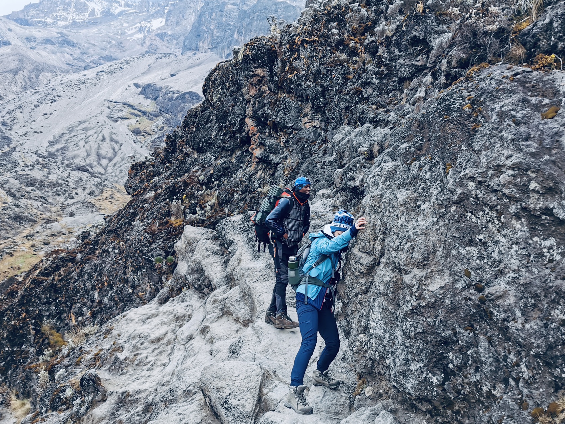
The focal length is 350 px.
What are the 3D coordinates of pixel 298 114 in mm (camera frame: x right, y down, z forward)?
(690, -4118, 14755)

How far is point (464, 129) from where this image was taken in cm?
656

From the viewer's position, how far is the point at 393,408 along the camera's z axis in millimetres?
5835

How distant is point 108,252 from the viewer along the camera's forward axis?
16.5 m

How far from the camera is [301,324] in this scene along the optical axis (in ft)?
20.6

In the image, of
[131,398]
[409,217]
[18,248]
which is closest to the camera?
[409,217]

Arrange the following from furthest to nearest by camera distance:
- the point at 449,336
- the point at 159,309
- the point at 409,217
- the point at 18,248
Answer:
the point at 18,248 → the point at 159,309 → the point at 409,217 → the point at 449,336

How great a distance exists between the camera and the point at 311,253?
6458mm

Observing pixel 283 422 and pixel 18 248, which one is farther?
pixel 18 248

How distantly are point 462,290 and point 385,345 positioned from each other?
1710 millimetres

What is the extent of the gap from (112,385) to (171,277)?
4.80 metres

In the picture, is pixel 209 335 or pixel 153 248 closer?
pixel 209 335

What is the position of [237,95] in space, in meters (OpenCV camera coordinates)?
(-2.25, -5.88, 17.64)

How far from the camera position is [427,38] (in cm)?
1132

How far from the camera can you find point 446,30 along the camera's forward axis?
10.9 m

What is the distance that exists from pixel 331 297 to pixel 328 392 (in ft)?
5.97

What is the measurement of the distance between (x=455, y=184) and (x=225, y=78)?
50.8 feet

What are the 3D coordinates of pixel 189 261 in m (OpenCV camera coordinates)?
(-3.60, 1.92, 13.32)

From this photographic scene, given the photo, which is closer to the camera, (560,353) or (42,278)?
(560,353)

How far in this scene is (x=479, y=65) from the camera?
749 cm

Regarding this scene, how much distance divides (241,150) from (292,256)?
10191 millimetres

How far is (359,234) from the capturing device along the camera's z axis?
7.72 metres

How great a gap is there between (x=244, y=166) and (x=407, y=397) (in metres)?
12.1
